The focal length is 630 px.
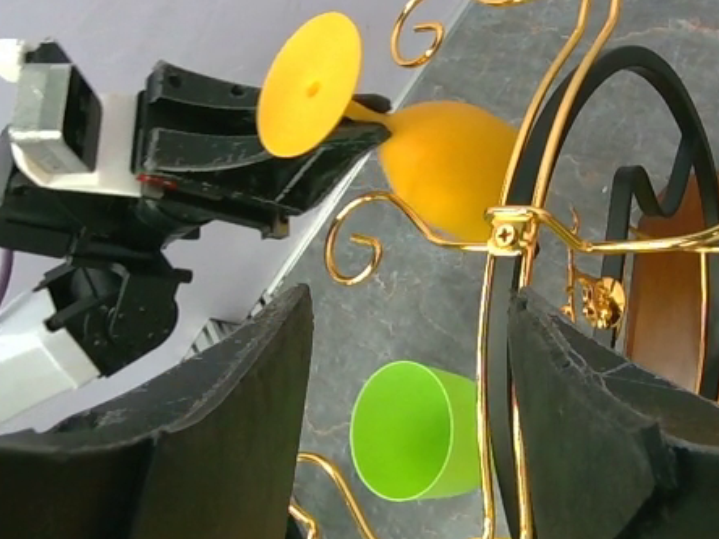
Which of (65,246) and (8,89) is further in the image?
(8,89)

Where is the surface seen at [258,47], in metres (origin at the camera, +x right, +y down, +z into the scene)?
(-0.109, -0.241, 0.686)

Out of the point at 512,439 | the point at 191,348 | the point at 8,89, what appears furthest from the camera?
the point at 191,348

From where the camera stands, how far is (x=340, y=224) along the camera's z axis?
73.9 centimetres

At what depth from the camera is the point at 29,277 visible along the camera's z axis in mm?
729

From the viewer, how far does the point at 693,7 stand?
0.487 metres

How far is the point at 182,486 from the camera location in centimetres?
6.7

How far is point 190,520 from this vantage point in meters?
0.070

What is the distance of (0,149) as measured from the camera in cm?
37.6

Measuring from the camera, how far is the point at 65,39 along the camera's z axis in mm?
601

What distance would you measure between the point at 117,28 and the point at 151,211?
0.318 meters

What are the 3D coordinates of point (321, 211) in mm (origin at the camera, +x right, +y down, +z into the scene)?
(-45, -72, 780)

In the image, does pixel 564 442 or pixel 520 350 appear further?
pixel 520 350

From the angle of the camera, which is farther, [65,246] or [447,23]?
[447,23]

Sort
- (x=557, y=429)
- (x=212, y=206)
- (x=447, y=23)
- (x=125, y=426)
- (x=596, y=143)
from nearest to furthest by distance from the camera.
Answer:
(x=125, y=426) → (x=557, y=429) → (x=212, y=206) → (x=596, y=143) → (x=447, y=23)

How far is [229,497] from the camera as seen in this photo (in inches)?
3.29

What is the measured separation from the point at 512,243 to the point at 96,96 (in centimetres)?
23.1

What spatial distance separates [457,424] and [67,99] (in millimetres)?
262

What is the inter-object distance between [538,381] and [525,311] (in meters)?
0.018

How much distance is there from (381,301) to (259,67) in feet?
0.958

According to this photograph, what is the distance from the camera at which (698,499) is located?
0.051 m

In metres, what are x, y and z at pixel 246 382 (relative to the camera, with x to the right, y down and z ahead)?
(-0.016, 0.016, 0.093)

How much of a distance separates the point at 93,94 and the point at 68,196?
0.076m
